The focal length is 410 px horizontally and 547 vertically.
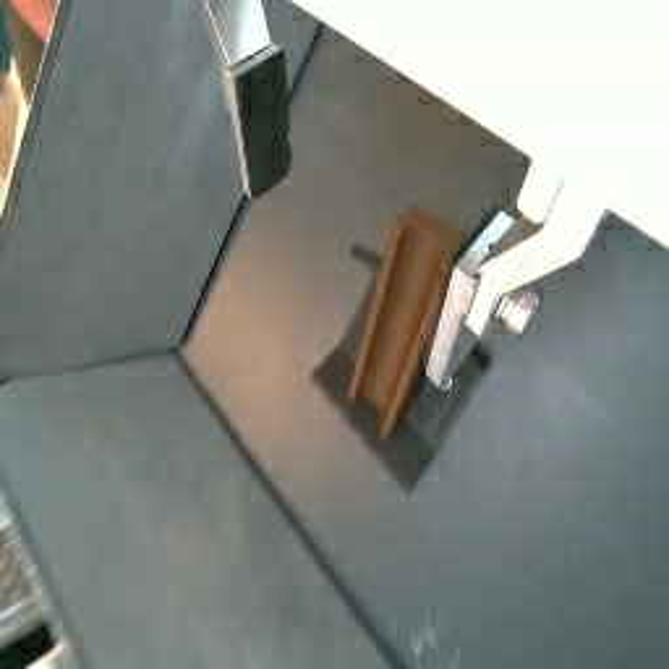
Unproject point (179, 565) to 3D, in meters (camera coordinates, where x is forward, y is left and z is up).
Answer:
(0.406, 0.148, -0.174)

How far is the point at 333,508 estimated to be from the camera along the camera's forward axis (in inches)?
16.36

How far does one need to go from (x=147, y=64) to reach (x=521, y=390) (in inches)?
16.43

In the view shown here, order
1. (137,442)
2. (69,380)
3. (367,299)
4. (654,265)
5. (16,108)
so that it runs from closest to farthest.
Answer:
(654,265), (367,299), (137,442), (69,380), (16,108)

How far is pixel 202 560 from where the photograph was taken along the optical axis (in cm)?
41.0

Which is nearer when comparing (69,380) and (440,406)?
(440,406)

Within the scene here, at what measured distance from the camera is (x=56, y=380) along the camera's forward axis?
1.608 ft

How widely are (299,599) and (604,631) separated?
25.7cm

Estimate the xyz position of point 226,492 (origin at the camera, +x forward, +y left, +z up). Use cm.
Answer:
(44.0, 10.9, -12.8)

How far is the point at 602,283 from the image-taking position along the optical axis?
1.015 ft

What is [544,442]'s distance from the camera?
32.8 cm

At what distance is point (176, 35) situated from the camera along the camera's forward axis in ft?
1.296

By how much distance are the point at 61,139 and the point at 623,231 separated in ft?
1.684

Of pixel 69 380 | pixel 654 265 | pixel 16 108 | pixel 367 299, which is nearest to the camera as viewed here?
pixel 654 265

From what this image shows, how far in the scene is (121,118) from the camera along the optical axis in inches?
16.26

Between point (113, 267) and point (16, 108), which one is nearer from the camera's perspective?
point (113, 267)

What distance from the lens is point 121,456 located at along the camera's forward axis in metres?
0.453

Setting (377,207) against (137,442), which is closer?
(377,207)

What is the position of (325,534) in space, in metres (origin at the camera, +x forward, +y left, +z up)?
(0.421, 0.002, -0.155)

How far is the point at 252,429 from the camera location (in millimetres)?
462

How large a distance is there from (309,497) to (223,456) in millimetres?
105

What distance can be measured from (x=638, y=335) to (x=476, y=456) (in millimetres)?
139

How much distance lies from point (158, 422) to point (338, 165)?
29.8 centimetres
